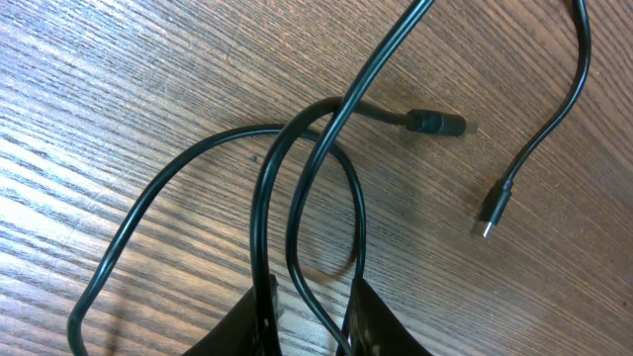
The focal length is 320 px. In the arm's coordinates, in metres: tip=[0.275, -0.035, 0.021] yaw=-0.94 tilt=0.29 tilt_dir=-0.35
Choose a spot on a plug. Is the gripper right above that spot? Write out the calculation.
Plug: pixel (433, 123)
Going straight down, the gripper lands at: (296, 248)
Gap right in the picture ~ 0.056 m
Gap up in the picture ~ 0.045 m
Picture right, in the arm's axes = (cos(yaw), sin(yaw)) = (cos(-0.94), sin(-0.94)) = (0.590, -0.808)
Picture up, in the arm's axes = (-sin(yaw), cos(yaw)) = (0.808, 0.590)
Move = gap right * picture right + gap up * picture up = 0.056 * (0.590, -0.808) + 0.045 * (0.808, 0.590) = (0.069, -0.019) m
Goal = tip + move = (0.275, -0.035) + (0.069, -0.019) = (0.344, -0.054) m
Length of the move = sqrt(0.069**2 + (-0.019)**2) = 0.072 m
Lined up (within 0.02 m)? 0.072 >= 0.02, so no
